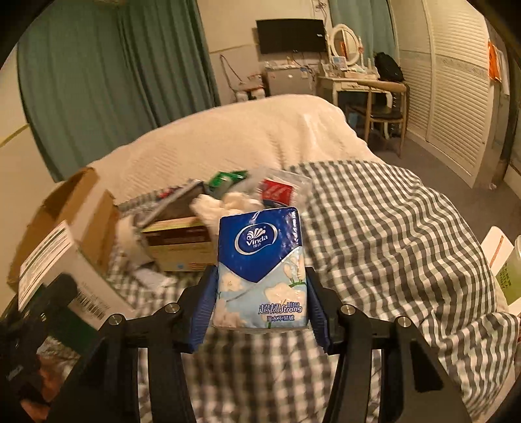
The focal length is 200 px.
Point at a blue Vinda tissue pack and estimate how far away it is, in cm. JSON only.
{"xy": [261, 290], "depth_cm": 9.6}
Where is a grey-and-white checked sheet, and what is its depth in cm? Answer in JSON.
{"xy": [386, 241], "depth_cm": 22.4}
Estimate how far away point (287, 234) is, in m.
0.107
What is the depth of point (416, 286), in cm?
17.6
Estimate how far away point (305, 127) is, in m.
0.459
